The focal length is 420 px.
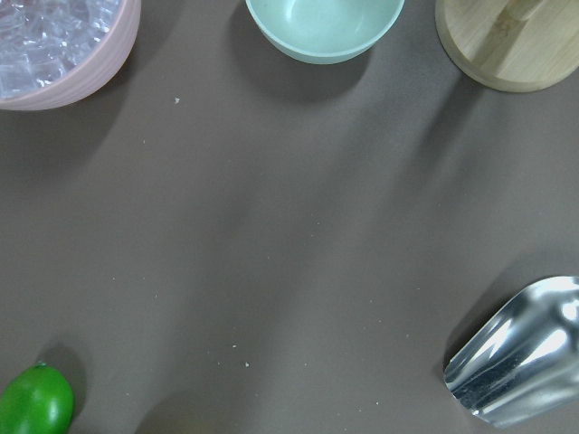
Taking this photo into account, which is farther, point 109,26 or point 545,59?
point 545,59

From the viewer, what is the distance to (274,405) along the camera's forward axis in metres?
0.363

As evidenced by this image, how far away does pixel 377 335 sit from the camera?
14.47 inches

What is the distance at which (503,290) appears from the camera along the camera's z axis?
0.371m

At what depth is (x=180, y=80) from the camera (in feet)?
1.278

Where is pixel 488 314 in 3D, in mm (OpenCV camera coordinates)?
(174, 87, 369)

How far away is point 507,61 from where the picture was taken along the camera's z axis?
1.243ft

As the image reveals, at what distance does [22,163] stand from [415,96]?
367 millimetres

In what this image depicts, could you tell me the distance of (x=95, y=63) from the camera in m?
0.303

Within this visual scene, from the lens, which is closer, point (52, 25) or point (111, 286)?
point (52, 25)

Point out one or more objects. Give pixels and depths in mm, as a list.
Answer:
- metal scoop (516, 363): 348 mm

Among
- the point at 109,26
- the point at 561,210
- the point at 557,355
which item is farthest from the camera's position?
the point at 561,210

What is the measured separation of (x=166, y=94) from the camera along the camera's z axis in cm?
38.8

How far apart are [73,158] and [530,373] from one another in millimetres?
440

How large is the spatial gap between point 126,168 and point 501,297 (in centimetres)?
35.7

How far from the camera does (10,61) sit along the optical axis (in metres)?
0.304

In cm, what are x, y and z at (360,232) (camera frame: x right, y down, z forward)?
(6.3, 1.5, 37.6)

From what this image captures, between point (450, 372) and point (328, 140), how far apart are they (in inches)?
8.98
